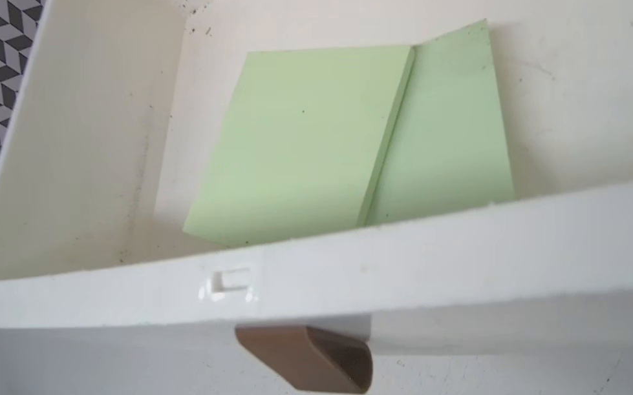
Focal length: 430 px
<question>Tell me which of the point at (134,105) and the point at (339,165) sits nearer to the lens.</question>
<answer>point at (339,165)</answer>
<question>Along the viewing direction, how far away is the point at (367,102) (inches)? Just the number.</question>
<answer>6</answer>
<question>Judge whether the point at (560,373) lies more than 20 inches away from the camera.</question>
<answer>Nope.</answer>
<question>distance from camera to the point at (171,135) (inches)? Just the number.</question>
<answer>8</answer>
<question>The point at (339,165) is how far from the point at (560,373) (inches)? Just the number.</question>
<answer>8</answer>
<question>The point at (73,164) is how far from the camera (inches)? Just the number.</question>
<answer>7</answer>
